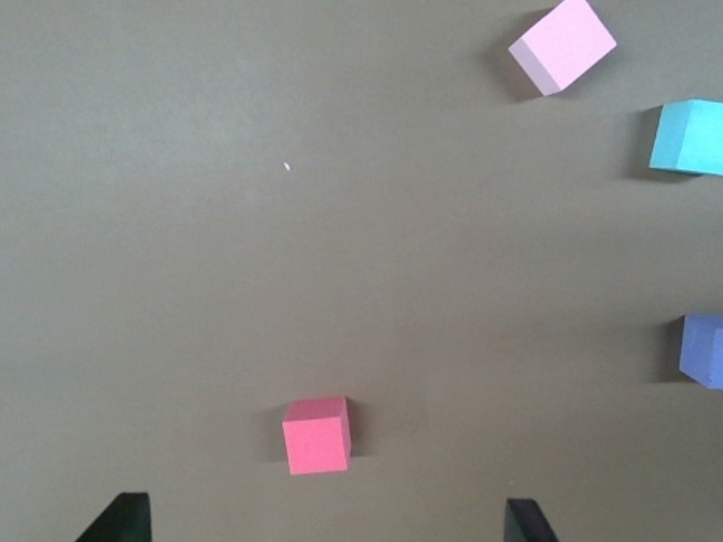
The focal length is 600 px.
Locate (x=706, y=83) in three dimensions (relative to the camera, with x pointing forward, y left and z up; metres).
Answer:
(0.593, -0.339, 0.184)

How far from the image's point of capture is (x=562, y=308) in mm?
636

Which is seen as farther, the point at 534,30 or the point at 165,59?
the point at 165,59

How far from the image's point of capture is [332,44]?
0.60 meters

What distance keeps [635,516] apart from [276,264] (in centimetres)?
49.9

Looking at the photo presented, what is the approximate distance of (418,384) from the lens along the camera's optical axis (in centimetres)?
65.6

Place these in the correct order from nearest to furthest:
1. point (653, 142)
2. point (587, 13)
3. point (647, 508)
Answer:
point (587, 13)
point (653, 142)
point (647, 508)

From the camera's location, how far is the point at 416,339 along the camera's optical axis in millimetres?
647

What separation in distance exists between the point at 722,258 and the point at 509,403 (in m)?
0.27

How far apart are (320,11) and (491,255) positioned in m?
0.29

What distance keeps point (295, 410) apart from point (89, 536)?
0.52m

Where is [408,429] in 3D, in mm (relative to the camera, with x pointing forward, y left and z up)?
(665, -53, -178)

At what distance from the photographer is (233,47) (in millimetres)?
604

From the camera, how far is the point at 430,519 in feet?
2.24

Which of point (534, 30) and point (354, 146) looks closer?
point (534, 30)

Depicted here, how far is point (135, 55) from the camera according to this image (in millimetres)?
608

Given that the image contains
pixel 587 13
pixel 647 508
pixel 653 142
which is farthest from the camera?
pixel 647 508

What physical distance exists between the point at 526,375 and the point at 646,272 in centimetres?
16.5

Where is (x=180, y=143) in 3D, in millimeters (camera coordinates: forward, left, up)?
(621, 185, 129)

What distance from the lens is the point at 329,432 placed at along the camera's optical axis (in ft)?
1.99

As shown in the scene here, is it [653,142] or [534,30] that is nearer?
[534,30]

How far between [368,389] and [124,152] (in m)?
0.36

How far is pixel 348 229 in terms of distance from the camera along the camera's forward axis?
2.066 feet
